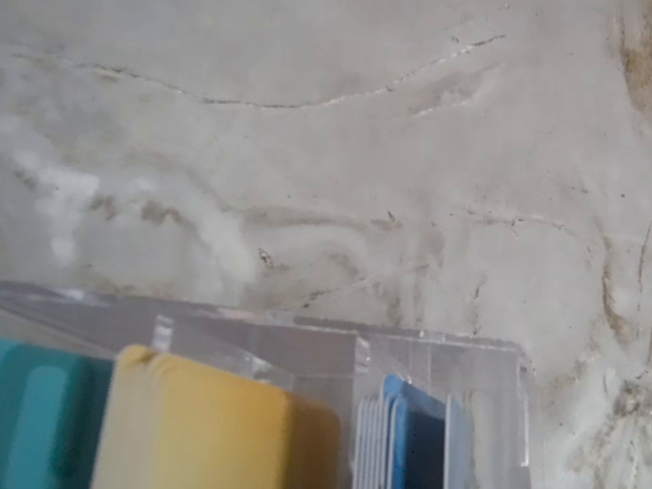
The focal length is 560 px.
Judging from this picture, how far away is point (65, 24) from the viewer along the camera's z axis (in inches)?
7.73

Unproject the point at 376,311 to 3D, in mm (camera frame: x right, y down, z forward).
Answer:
(15, 18, 160)

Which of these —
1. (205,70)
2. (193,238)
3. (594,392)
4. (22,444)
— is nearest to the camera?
(22,444)

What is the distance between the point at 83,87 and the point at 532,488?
0.165 meters

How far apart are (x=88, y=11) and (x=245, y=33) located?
45mm

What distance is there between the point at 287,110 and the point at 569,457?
12.8 centimetres

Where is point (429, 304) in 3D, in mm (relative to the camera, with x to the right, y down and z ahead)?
(30, 17, 160)

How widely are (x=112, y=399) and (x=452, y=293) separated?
9.8cm

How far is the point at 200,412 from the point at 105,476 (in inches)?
0.61

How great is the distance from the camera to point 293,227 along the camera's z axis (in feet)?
0.559

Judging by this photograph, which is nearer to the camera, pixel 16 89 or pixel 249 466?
pixel 249 466

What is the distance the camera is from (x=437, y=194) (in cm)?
17.3

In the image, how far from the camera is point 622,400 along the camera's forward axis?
0.481 ft

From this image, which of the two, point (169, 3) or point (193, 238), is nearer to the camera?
point (193, 238)

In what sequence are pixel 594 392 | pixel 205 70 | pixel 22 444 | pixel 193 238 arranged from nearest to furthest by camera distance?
pixel 22 444 < pixel 594 392 < pixel 193 238 < pixel 205 70

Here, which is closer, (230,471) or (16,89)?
(230,471)

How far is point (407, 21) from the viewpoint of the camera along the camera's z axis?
19.6 centimetres

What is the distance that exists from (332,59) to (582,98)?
84 millimetres

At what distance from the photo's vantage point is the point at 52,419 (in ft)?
0.323

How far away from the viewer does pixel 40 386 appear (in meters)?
0.099

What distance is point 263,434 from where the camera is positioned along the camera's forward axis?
0.104m

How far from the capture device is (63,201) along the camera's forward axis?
6.91 inches

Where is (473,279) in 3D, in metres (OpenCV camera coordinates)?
(0.044, 0.010, 0.162)
